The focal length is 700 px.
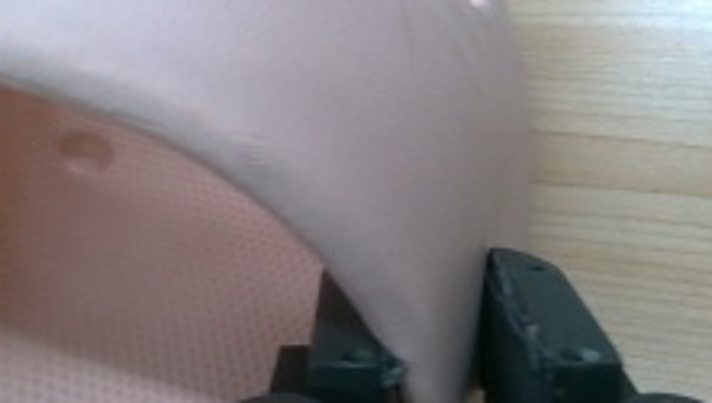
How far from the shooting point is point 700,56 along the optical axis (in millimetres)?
158

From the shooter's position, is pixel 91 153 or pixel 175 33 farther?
pixel 91 153

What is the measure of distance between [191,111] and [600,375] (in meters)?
0.05

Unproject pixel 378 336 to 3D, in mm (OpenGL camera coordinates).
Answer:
(3, -15, -78)

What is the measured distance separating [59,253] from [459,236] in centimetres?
9.4

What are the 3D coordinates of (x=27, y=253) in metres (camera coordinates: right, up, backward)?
(-0.067, -0.011, -0.144)

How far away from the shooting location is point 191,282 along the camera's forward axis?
0.486 feet

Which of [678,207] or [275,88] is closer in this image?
[275,88]

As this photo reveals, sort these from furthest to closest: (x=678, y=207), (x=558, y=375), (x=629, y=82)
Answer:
(x=629, y=82), (x=678, y=207), (x=558, y=375)

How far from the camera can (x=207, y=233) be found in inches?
6.05

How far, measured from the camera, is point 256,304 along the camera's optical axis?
0.470 feet

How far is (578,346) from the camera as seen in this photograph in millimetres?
72

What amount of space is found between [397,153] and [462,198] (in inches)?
0.58

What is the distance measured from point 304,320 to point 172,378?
28 millimetres

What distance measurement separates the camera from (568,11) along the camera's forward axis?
0.18 m

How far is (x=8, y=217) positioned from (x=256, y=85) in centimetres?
8.6

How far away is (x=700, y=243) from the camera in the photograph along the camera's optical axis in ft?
0.44

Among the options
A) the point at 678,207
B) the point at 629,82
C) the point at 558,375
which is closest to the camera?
the point at 558,375

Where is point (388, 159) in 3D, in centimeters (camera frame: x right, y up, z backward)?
(0.4, 0.5, -8.5)

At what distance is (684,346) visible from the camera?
0.405 feet

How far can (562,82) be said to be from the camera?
0.16 meters

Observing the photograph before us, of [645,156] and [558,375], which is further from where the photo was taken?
[645,156]

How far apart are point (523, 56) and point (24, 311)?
12.4 centimetres
